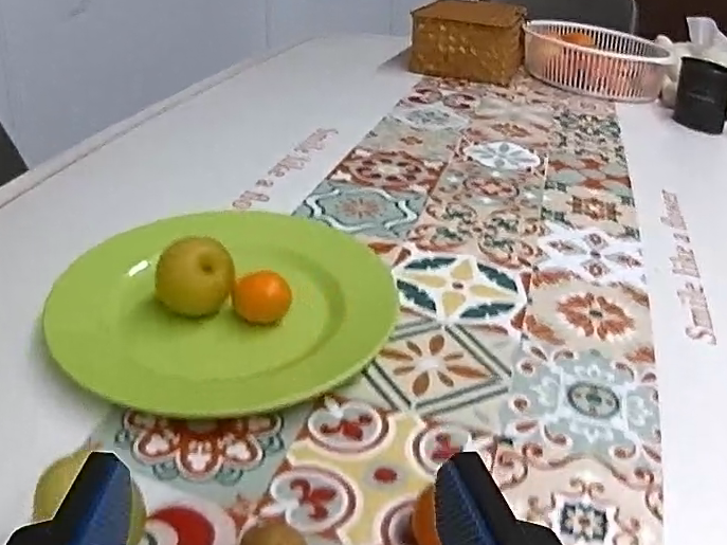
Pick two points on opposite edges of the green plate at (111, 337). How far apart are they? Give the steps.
True size ≈ 21.3 cm
Edges: (43, 334), (395, 295)
Size in the image = √((395 − 43)² + (334 − 295)²) = 354 px
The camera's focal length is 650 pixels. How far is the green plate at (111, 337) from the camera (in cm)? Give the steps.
Depth = focal length × true size ÷ size in the image = 650 × 21.3 ÷ 354 = 39.1 cm
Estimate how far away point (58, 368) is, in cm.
37.4
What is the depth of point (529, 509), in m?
0.279
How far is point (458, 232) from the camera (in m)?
0.509
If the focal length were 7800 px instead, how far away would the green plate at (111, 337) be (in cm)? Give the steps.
Depth = focal length × true size ÷ size in the image = 7800 × 21.3 ÷ 354 = 469.3 cm
